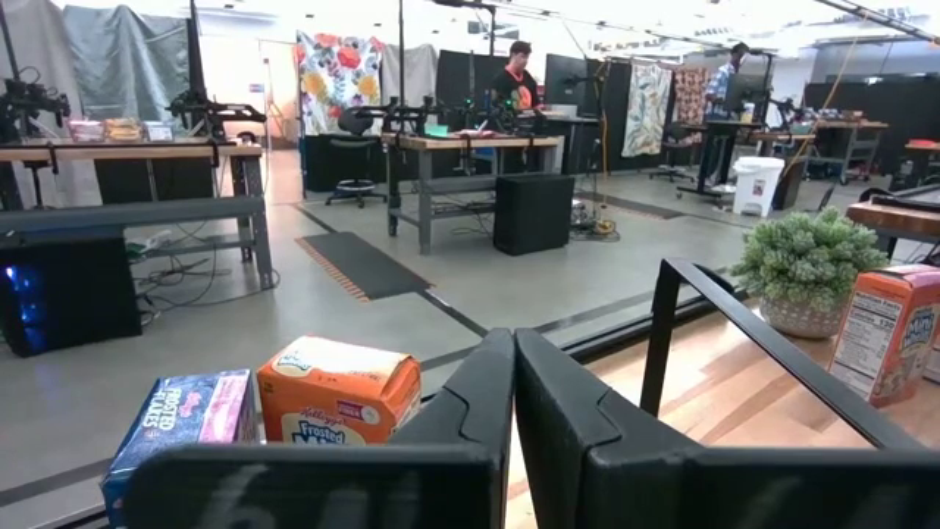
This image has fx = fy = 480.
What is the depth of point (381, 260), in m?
3.59
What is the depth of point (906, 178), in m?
5.36
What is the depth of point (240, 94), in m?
4.55
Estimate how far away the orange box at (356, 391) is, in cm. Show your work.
Actual size ≈ 8.1 cm
Edge pixels: (258, 389), (420, 393)
Size in pixels = √((420 - 258)² + (393 - 389)²) = 162 px
Depth = focal length × actual size / size in pixels = 480 × 8.1 / 162 = 24.0 cm
